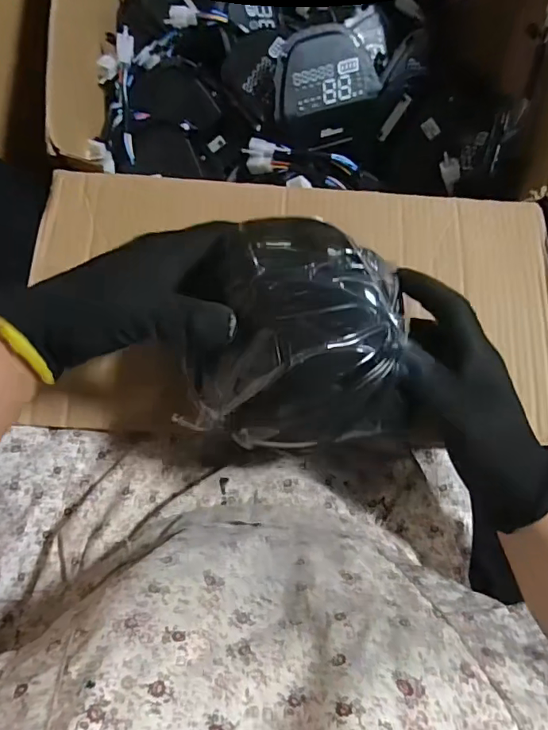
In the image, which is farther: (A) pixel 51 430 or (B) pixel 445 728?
(A) pixel 51 430

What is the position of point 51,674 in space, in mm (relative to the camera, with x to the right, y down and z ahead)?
(-86, 120, 187)

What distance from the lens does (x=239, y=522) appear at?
0.315 meters

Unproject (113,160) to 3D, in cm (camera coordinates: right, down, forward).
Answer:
(-18.0, -23.0, 54.5)

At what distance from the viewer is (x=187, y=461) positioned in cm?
37.2

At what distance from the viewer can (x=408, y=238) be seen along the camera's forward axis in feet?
1.359

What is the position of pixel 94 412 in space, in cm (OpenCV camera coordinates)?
(-13.4, 3.5, 36.1)

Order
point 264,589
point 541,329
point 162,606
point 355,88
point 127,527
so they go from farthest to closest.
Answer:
point 355,88 → point 541,329 → point 127,527 → point 264,589 → point 162,606

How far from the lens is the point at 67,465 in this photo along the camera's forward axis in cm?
35.8

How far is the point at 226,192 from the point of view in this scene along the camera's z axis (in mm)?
412

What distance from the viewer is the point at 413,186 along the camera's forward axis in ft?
1.981

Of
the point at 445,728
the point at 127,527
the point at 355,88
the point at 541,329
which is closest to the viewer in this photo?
the point at 445,728

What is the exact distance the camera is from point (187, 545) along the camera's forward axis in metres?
0.265

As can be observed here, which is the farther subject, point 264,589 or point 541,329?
point 541,329

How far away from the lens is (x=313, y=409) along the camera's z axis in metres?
0.382

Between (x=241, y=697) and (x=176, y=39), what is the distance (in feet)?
2.180

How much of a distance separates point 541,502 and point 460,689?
0.417ft

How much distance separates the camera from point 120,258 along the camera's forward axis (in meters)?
0.280

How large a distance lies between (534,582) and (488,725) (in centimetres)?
15.5

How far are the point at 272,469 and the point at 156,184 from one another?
255 millimetres

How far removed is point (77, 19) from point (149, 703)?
577 mm

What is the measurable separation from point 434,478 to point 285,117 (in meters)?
0.420

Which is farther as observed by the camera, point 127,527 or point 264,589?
point 127,527
